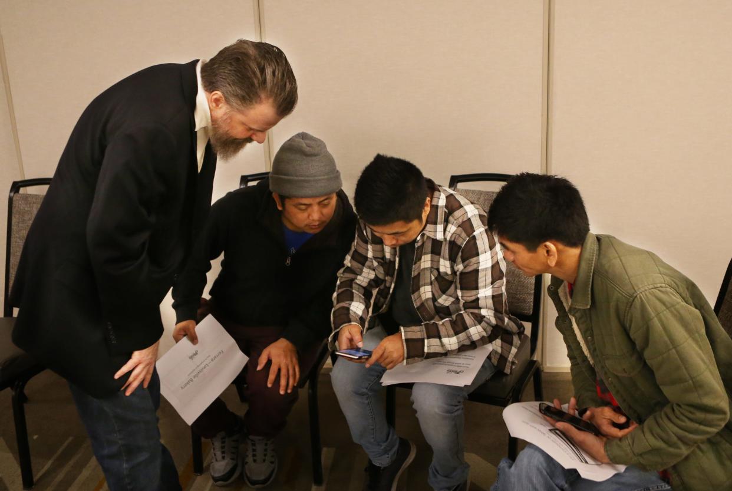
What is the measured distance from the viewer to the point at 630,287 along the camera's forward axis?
1.22 metres

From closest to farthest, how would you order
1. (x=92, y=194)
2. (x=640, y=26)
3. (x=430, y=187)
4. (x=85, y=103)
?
(x=92, y=194), (x=430, y=187), (x=640, y=26), (x=85, y=103)

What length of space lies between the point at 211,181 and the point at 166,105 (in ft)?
1.00

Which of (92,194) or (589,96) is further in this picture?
(589,96)

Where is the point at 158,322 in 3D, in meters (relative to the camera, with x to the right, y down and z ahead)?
(-0.52, 0.19, 1.49)

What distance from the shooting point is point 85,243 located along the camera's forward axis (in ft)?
4.38

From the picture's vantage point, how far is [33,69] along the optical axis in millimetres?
2645

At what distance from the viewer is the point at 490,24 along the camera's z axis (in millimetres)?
2301

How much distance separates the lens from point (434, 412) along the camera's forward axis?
1.70 meters

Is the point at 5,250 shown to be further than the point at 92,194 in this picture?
Yes

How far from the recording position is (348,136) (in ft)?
8.18

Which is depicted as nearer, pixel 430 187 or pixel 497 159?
pixel 430 187

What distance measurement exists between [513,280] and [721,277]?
41.4 inches

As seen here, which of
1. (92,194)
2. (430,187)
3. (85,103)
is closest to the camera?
(92,194)

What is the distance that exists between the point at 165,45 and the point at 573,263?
2010 mm

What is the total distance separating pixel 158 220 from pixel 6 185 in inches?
77.2

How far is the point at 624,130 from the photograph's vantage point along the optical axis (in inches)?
91.7

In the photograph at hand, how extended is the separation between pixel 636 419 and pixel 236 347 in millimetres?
1225

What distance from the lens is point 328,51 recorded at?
242 centimetres

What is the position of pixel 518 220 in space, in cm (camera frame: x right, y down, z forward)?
(34, -6, 131)

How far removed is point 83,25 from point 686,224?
2683 mm

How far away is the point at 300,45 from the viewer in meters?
2.43

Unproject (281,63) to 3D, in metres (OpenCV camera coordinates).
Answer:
(-0.20, -0.43, 1.38)
